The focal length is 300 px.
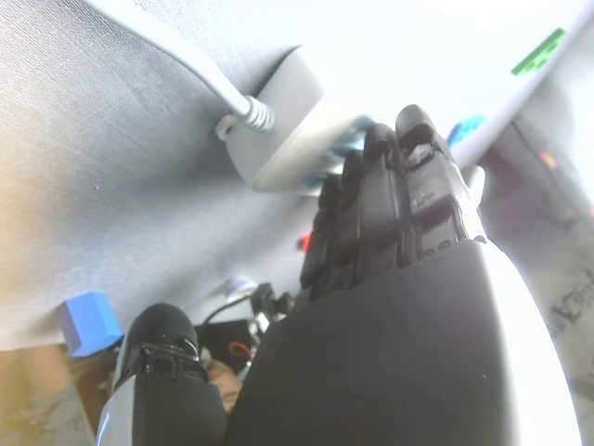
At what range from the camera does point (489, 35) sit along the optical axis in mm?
232

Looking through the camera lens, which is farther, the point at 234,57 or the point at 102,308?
the point at 102,308

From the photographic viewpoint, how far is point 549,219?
0.649m

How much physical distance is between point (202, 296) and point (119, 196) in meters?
0.249

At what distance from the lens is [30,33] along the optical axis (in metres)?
0.080

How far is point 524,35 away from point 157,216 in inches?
13.43

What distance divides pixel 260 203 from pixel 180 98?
132 mm

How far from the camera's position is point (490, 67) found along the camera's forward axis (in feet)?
0.934

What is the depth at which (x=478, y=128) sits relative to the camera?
455 millimetres

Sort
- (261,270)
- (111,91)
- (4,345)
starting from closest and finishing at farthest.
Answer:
1. (111,91)
2. (4,345)
3. (261,270)

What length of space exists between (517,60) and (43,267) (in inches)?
17.13

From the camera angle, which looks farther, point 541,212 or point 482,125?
point 541,212

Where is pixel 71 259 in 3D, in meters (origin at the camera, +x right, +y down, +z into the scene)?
(-0.143, 0.013, 0.175)

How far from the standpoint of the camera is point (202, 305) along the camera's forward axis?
0.411 metres

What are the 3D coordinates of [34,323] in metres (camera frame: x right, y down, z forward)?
(-0.198, 0.060, 0.209)

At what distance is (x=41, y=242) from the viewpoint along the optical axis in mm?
150

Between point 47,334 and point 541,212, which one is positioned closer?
point 47,334

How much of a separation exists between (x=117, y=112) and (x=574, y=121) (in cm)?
59.5

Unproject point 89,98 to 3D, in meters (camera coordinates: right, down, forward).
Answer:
(-0.080, -0.048, 0.105)

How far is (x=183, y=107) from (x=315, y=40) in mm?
67

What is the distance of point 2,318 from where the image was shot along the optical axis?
0.182 metres

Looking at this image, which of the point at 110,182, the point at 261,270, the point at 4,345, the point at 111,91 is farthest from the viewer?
the point at 261,270

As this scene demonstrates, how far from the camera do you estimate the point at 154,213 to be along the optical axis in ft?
0.603
